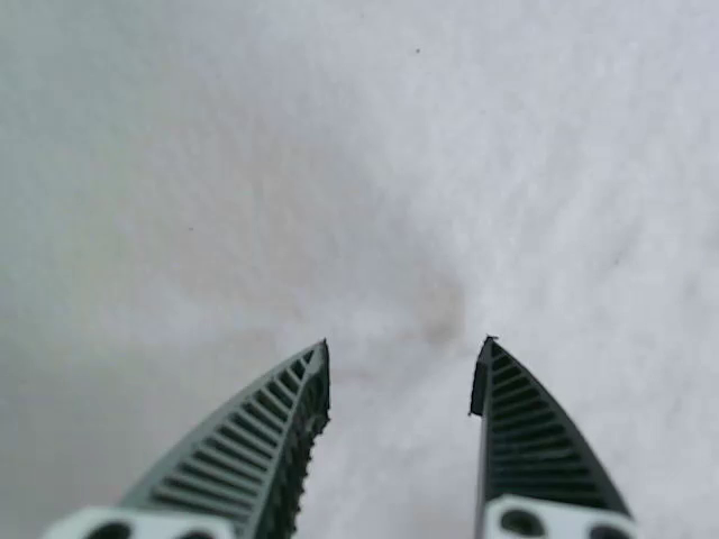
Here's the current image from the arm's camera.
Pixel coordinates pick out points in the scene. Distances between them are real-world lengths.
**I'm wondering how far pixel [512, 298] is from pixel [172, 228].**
8.9 centimeters

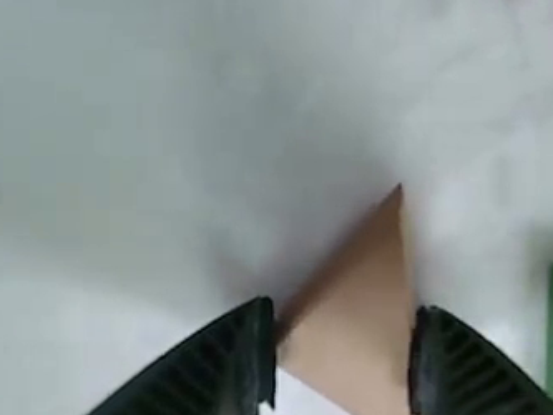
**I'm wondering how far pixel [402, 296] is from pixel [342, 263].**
1.1 centimeters

